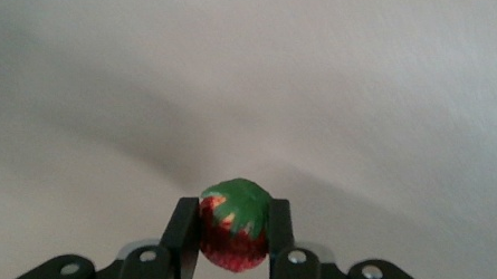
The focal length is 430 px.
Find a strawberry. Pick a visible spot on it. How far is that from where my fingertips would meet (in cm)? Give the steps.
Where the fingertips would meet: pixel (233, 240), depth ≈ 16.4 cm
Strawberry: pixel (232, 205), depth ≈ 14.9 cm
Forward = object depth - fingertip depth = 14.9 - 16.4 = -1.5 cm
Right of the fingertips ≈ 0.1 cm
Down from the fingertips ≈ -1.8 cm
Total distance = sqrt(forward^2 + right^2 + down^2) = sqrt((-1.5)^2 + 0.1^2 + (-1.8)^2) = 2.3 cm
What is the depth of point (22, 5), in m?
0.210
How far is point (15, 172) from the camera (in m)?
0.222
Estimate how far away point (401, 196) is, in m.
0.219
